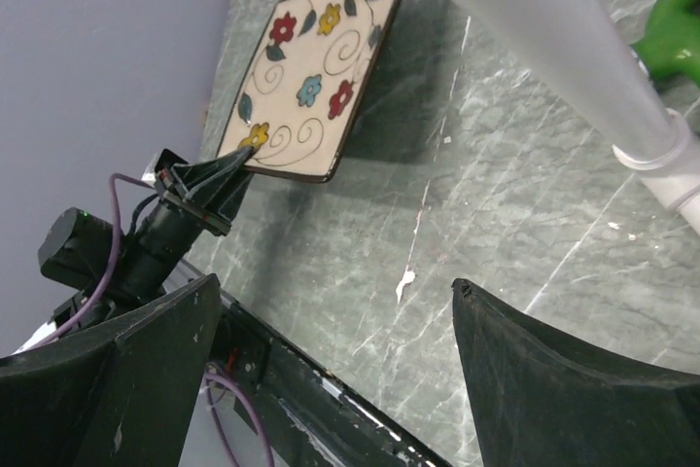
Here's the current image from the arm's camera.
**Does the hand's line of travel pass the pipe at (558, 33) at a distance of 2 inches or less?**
No.

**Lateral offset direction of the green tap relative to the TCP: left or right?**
Right.

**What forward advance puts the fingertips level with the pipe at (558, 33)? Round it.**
1 inch.

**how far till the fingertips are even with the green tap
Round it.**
6 inches.

